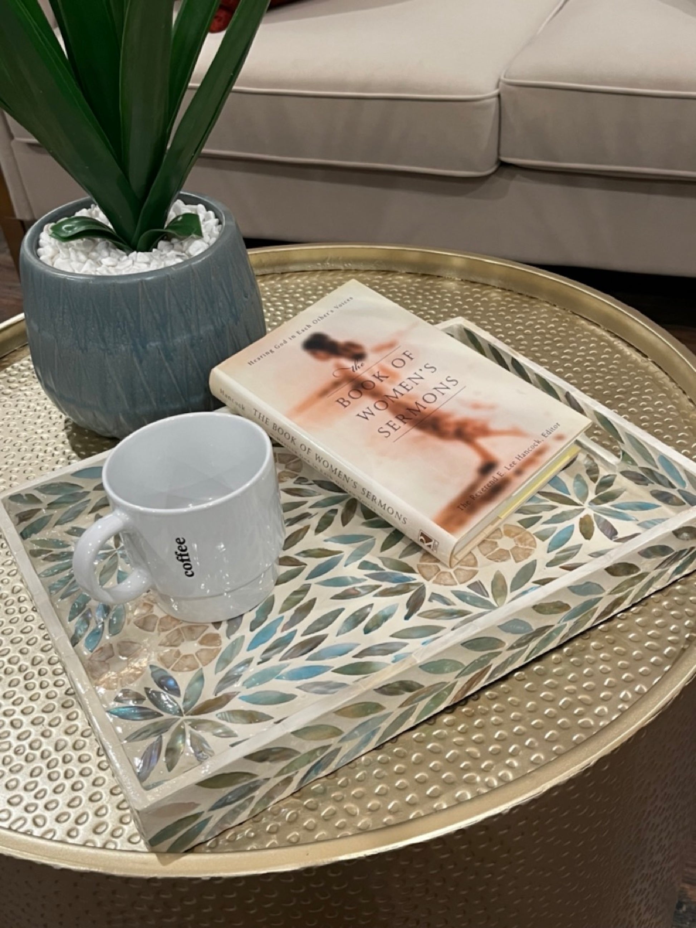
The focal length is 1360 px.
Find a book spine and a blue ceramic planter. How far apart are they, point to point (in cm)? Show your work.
Book spine: at (334, 468), depth ≈ 78.5 cm
Blue ceramic planter: at (137, 329), depth ≈ 83.0 cm
Offset in the image plane ≈ 14.7 cm
Depth offset = 83.0 - 78.5 = 4.5 cm
Straight-line distance = sqrt(offset in the image plane^2 + depth offset^2) = sqrt(14.7^2 + 4.5^2) = 15.4 cm
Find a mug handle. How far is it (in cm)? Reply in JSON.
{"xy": [90, 568], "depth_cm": 70.3}
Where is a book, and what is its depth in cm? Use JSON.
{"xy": [402, 417], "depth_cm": 80.6}
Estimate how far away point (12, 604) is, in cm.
80.3
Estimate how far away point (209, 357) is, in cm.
86.1
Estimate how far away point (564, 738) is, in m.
0.708
